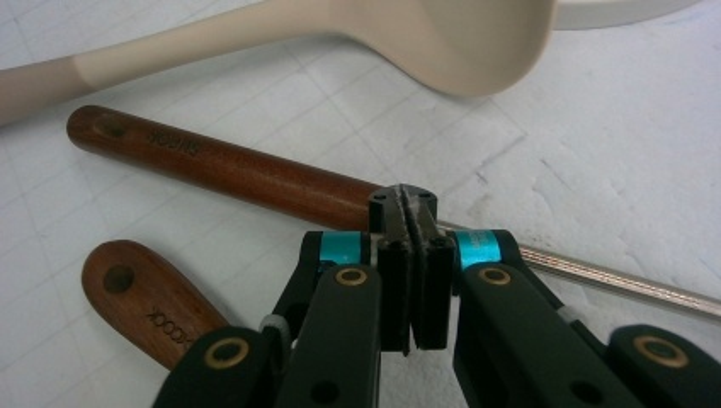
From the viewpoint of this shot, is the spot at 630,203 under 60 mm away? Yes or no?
no

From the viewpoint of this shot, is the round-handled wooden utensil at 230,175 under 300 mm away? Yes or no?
yes

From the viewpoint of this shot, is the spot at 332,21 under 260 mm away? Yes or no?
yes

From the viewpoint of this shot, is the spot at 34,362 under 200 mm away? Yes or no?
yes

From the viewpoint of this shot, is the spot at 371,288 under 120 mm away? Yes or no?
yes

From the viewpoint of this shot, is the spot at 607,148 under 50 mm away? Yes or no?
no

